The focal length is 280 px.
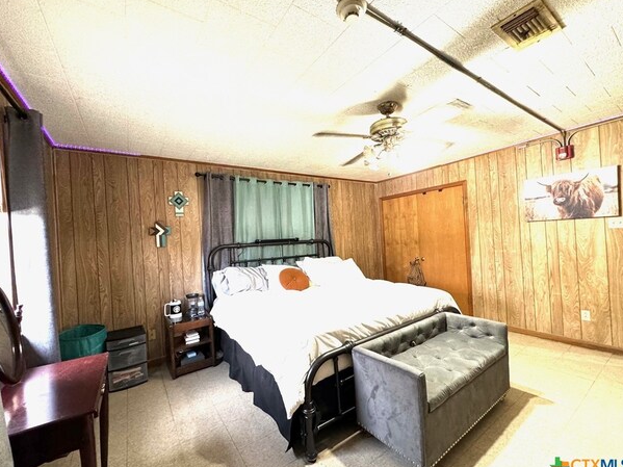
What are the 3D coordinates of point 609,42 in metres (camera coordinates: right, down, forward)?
(1.71, -1.10, 1.60)

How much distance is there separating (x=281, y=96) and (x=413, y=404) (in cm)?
215

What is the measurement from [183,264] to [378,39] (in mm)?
3002

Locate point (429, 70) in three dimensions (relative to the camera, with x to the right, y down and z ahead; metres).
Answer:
(0.76, -1.05, 1.80)

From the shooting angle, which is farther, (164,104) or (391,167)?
(391,167)

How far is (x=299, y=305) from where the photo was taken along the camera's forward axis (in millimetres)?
2413

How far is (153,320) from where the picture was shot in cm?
314

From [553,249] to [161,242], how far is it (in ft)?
14.9

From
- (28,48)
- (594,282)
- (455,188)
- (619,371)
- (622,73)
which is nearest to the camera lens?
(28,48)

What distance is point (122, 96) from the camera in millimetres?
1927

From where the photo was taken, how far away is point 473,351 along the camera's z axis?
6.68 feet

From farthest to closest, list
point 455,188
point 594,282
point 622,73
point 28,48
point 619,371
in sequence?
1. point 455,188
2. point 594,282
3. point 619,371
4. point 622,73
5. point 28,48

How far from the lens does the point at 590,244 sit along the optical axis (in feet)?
9.68

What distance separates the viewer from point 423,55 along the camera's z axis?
1.66 meters

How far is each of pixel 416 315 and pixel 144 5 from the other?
8.72ft

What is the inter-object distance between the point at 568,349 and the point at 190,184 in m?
4.71

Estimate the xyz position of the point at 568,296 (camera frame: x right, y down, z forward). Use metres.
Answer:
(2.92, 0.72, 3.11)

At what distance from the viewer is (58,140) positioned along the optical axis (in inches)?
105

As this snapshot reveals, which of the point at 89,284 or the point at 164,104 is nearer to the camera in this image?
the point at 164,104

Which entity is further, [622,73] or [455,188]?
[455,188]

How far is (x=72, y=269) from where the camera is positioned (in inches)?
110

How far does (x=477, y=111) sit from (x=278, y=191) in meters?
2.50

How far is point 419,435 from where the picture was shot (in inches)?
57.9
